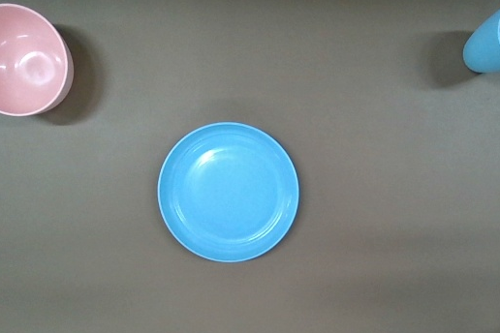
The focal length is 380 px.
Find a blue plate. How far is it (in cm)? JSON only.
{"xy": [229, 185], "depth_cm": 55.0}
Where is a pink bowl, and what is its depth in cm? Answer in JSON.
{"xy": [17, 62], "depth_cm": 50.8}
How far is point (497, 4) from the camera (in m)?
0.52
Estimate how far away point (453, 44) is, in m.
0.53
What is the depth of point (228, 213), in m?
0.56
